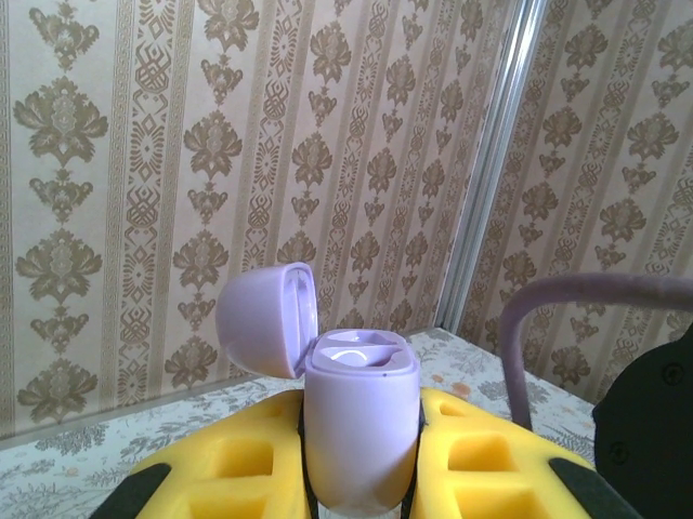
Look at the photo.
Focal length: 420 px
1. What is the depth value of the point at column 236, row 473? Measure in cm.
roughly 6.8 cm
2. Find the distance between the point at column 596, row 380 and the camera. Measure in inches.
roughly 28.8 in
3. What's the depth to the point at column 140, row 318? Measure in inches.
roughly 18.5 in
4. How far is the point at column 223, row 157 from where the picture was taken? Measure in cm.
roughly 48.1 cm
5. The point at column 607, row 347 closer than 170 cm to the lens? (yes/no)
yes
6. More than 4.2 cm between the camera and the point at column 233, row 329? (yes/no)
yes
